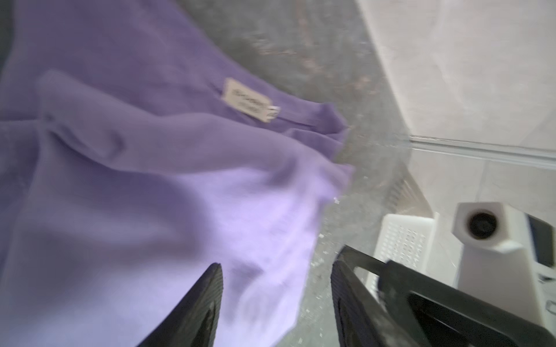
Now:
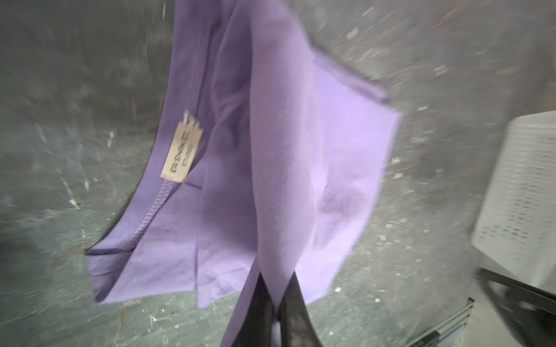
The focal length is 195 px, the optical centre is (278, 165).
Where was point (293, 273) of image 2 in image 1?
moved
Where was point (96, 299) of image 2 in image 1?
out of view
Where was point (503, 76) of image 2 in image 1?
[379, 188]
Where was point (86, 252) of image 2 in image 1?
out of view
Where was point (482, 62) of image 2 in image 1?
[366, 184]
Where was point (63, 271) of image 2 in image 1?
out of view
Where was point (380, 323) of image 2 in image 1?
out of view
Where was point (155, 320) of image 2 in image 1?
out of view
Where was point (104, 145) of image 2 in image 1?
out of view
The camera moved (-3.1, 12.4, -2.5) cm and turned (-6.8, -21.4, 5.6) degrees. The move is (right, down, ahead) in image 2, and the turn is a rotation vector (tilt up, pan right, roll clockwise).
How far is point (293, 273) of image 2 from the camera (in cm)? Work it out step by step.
In image 1: it moved, so can't triangulate
Estimated depth ~ 7.8 cm
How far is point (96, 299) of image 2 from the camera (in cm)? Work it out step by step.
In image 1: out of view, so can't triangulate
Estimated depth ~ 13.8 cm
